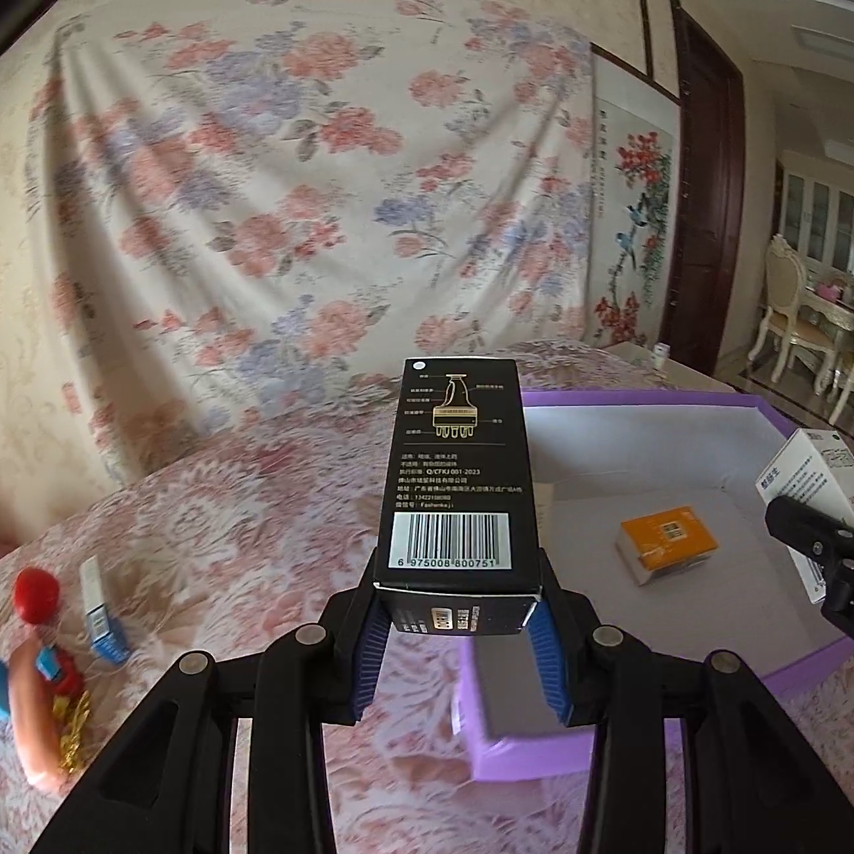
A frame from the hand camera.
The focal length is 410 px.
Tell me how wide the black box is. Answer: 37 mm
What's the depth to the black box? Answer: 101 mm
